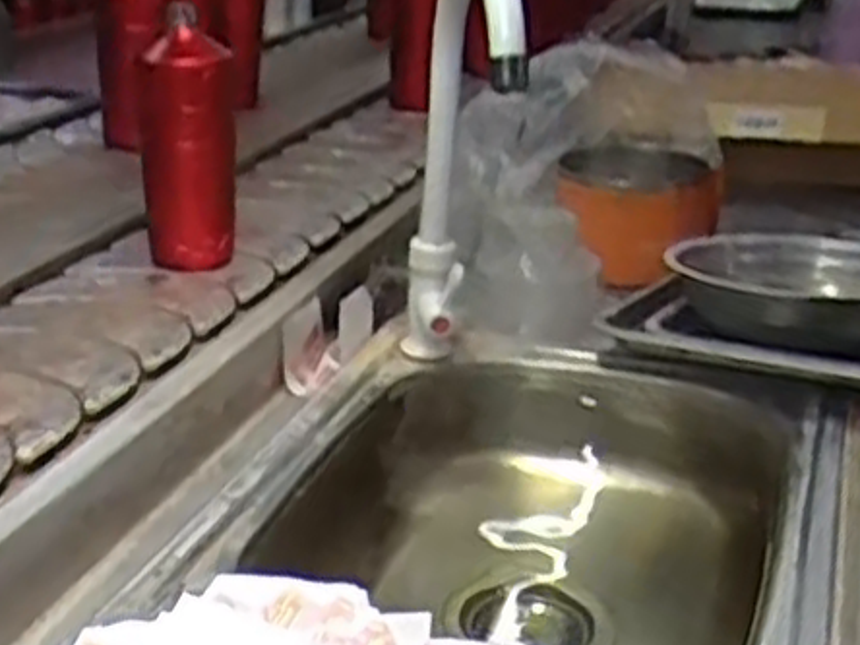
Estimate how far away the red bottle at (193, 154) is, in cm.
104.4
